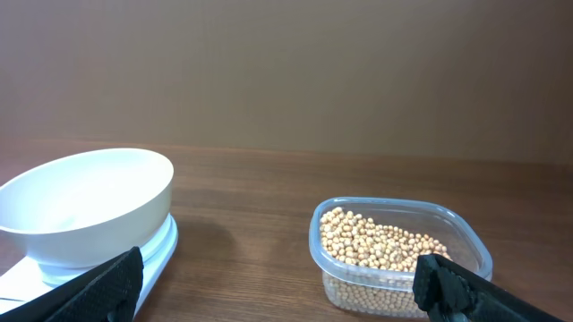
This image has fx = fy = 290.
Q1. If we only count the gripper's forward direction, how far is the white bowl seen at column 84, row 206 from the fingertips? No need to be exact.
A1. 226 mm

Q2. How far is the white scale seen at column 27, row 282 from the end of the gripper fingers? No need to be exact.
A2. 325 mm

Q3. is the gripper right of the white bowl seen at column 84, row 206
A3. yep

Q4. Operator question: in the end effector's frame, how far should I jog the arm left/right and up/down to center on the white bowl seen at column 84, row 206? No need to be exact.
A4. left 247 mm, down 127 mm

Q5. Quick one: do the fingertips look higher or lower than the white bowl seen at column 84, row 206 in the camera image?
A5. lower

